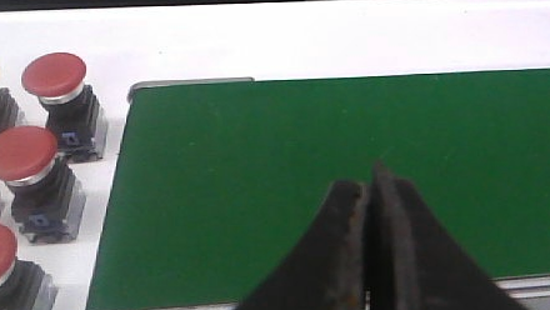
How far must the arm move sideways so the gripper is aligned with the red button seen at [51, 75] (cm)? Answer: 19.7 cm left
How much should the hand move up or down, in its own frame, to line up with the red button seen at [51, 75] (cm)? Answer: 6.3 cm down
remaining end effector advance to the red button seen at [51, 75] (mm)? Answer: 277 mm
